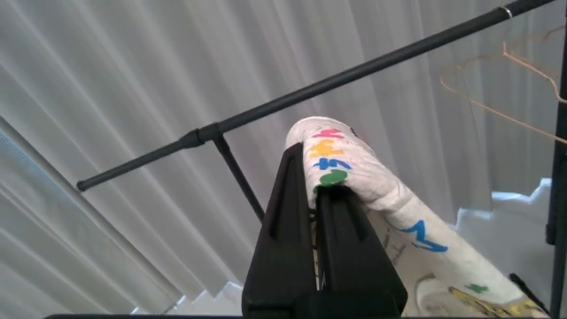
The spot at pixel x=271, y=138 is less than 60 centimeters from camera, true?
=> no
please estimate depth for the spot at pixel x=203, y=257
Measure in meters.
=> 1.615 meters
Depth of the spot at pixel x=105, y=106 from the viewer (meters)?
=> 1.157 meters
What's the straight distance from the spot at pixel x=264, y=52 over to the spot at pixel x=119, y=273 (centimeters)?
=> 143.4 centimeters
